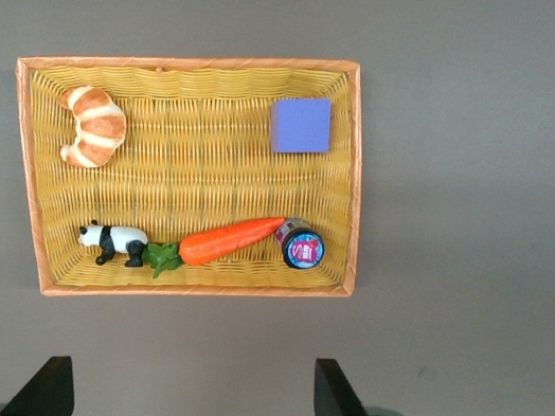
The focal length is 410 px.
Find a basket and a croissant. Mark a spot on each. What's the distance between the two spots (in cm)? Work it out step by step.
Basket: at (196, 167), depth ≈ 54.5 cm
Croissant: at (100, 118), depth ≈ 48.6 cm
Difference in the image plane ≈ 12.2 cm
Depth difference = 54.5 − 48.6 = 5.9 cm
Total distance = √(difference in the image plane² + depth difference²) = √(12.2² + 5.9²) = 13.6 cm
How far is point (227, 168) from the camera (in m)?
0.55
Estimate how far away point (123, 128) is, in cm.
50.2
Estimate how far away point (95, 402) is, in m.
0.61
